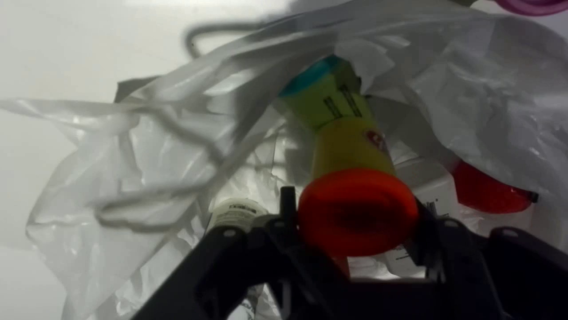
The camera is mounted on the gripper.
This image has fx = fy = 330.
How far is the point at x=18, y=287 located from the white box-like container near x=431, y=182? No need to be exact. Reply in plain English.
The 3D distance between the point at x=18, y=287 and the white box-like container near x=431, y=182 comes to 14 in.
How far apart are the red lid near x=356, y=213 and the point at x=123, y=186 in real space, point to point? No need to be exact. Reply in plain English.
The red lid near x=356, y=213 and the point at x=123, y=186 sit about 4 in from each other.
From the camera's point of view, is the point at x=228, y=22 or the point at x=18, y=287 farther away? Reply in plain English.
Of the point at x=18, y=287 and the point at x=228, y=22, the one with the larger depth is the point at x=18, y=287.
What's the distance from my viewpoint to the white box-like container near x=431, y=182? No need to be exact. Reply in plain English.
Along the camera's viewing axis, the white box-like container near x=431, y=182 is 8 in out.
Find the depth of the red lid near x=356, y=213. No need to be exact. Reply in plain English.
In this image, the depth of the red lid near x=356, y=213 is roughly 5 in.
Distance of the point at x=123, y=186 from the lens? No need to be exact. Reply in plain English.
The z-distance from the camera to the point at x=123, y=186 is 6 in.
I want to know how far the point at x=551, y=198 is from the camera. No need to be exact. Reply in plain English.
Measured from the camera, the point at x=551, y=198 is 7 in away.
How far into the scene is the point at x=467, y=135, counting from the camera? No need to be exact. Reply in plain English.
The point at x=467, y=135 lies at roughly 6 in from the camera.
